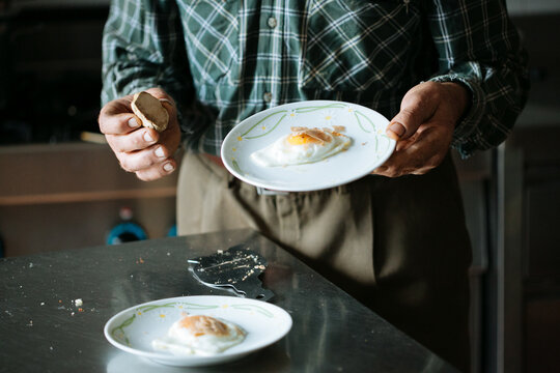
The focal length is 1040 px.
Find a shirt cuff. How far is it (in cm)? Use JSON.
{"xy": [469, 117], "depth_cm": 128.9}
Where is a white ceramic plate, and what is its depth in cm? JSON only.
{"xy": [171, 310], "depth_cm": 105.8}
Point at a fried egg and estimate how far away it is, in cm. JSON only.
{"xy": [303, 147], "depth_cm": 116.5}
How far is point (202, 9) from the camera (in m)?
1.368
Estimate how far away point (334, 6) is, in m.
1.312
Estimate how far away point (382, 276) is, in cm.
135.0
